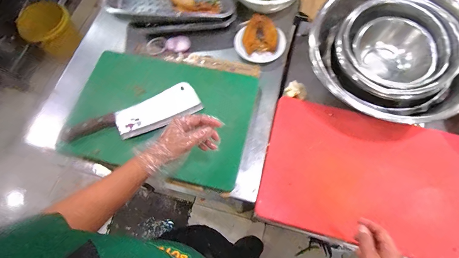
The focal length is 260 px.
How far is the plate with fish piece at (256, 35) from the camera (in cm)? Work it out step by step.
Edges: (246, 21), (281, 56)
Physical span ≈ 13.8 cm
Span in the image = √((281 − 246)² + (56 − 21)²) = 49 px
Distance = focal length × physical span / span in the image = 260 × 13.8 / 49 = 73.2 cm
